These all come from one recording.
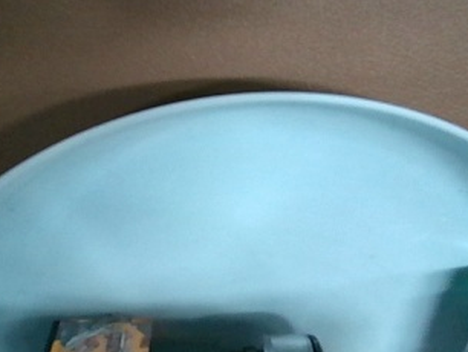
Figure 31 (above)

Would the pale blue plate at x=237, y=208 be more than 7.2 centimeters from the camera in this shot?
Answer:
Yes
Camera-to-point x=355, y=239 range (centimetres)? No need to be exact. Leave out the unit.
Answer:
15
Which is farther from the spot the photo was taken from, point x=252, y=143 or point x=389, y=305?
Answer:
point x=389, y=305
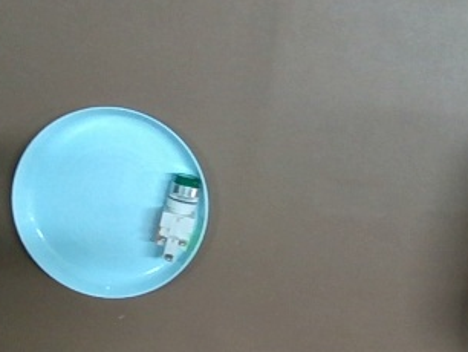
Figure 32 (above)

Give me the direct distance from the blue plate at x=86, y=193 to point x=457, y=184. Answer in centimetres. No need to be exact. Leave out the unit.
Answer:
36
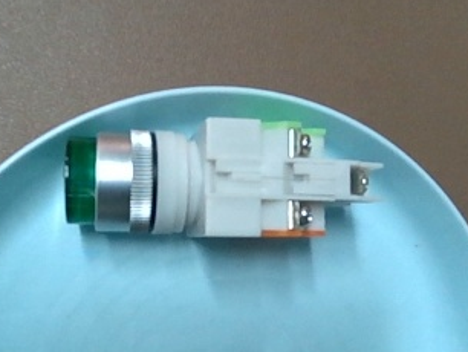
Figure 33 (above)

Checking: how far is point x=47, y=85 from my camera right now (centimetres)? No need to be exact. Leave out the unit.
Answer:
18
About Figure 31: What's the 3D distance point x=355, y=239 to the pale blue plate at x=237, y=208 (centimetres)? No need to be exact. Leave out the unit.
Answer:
3
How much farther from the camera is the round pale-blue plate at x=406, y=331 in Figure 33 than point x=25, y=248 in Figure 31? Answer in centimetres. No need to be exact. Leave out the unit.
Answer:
6
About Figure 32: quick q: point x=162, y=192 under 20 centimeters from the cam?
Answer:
No
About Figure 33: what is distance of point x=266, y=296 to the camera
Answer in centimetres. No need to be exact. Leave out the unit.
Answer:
19
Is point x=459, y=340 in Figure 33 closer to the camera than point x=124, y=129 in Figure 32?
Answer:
Yes
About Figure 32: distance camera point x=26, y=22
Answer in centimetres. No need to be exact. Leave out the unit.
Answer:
55
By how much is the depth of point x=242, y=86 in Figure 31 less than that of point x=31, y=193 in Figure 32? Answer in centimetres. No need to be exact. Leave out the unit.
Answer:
44
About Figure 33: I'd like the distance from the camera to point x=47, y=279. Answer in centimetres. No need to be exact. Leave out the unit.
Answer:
17
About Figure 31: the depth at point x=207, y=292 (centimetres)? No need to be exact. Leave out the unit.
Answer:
15
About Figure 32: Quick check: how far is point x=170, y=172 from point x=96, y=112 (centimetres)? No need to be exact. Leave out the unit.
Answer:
9
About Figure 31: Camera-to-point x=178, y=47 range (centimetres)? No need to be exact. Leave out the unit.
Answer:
12
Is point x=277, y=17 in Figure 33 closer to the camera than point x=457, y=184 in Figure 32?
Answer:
Yes
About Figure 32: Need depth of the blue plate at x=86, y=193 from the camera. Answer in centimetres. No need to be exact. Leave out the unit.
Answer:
57
